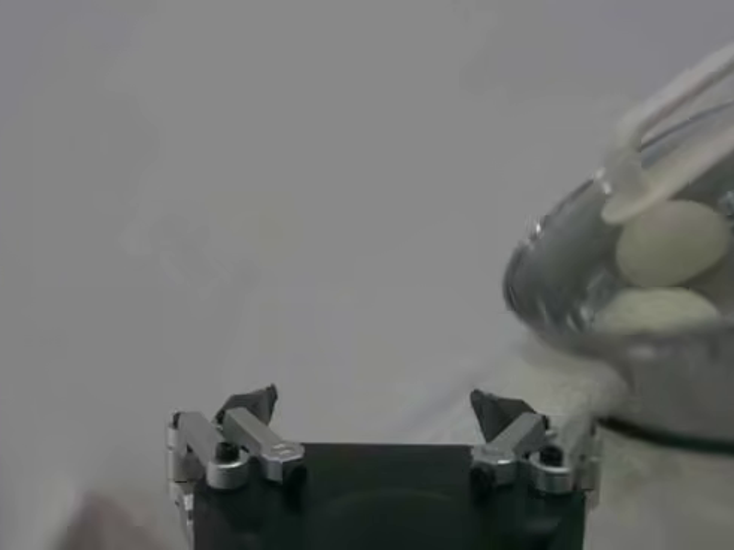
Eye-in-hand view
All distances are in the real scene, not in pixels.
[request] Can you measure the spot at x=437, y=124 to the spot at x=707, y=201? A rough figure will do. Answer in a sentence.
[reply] The distance is about 343 millimetres.
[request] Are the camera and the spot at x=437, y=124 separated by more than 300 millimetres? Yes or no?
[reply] yes
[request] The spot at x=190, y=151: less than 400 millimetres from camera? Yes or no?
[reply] no
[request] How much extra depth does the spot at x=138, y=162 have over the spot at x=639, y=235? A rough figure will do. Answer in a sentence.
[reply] The spot at x=138, y=162 sits 254 millimetres further back.
